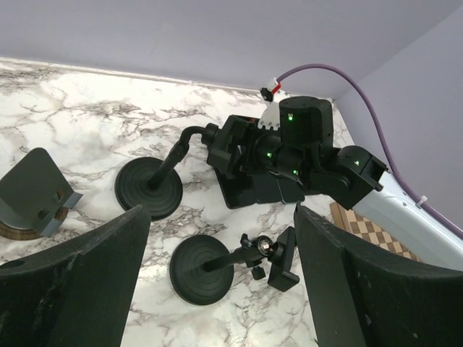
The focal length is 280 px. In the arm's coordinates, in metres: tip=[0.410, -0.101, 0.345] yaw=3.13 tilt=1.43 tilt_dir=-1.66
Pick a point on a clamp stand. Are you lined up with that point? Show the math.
Clamp stand: at (201, 262)
Going straight down, the gripper lands at: (109, 293)
Error right in the picture ~ 0.127 m
Error up in the picture ~ 0.055 m
Picture right, in the arm's axes = (cos(yaw), sin(yaw)) = (cos(3.13), sin(3.13)) = (-1.000, 0.012)
Picture up, in the arm's axes = (-sin(yaw), cos(yaw)) = (-0.012, -1.000)
Move = error right * picture right + error up * picture up = 0.127 * (-1.000, 0.012) + 0.055 * (-0.012, -1.000) = (-0.128, -0.053) m
New position = tip + move = (0.410, -0.101) + (-0.128, -0.053) = (0.282, -0.154) m
Distance to move = sqrt((-0.128)**2 + (-0.053)**2) = 0.139 m
Lined up (within 0.02 m)? 0.139 >= 0.02, so no
